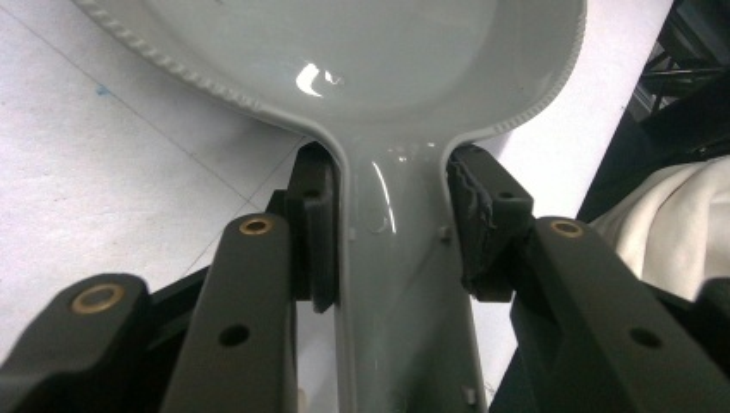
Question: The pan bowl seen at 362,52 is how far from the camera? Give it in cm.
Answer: 12.8 centimetres or so.

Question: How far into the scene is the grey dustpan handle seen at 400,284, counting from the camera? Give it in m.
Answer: Roughly 0.085 metres.

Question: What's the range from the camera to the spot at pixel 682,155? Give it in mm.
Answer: The spot at pixel 682,155 sits about 361 millimetres away.

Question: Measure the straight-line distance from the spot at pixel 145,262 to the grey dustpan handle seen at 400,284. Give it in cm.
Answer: Approximately 6.9 centimetres.

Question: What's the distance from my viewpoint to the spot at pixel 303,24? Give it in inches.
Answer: Depth: 4.8 inches.

